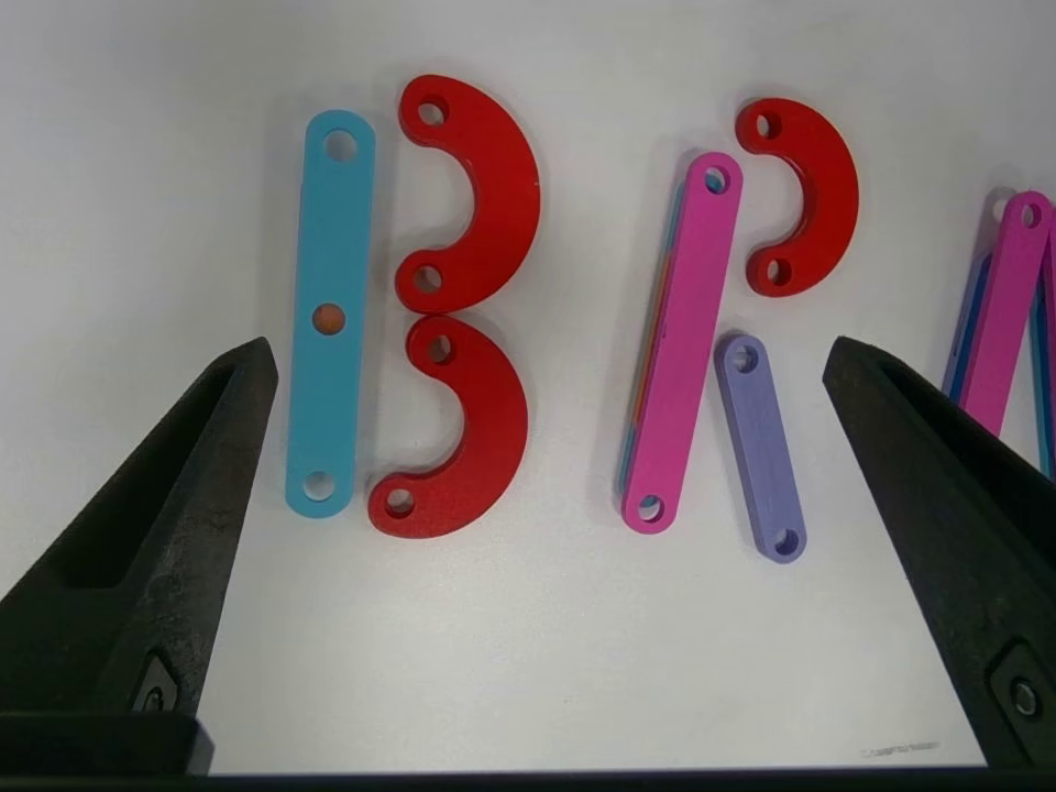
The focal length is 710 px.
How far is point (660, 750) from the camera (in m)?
0.265
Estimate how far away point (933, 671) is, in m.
0.294
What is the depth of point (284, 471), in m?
0.222
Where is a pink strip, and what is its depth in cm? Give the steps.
Pixel: (677, 372)
Endpoints: (644, 533), (719, 153)
Size in the image = sqrt((719 - 644)^2 + (533 - 153)^2) = 387 px
Real size ≈ 13.1 cm
Depth = focal length * real size / size in the image = 710 * 13.1 / 387 = 24.0 cm
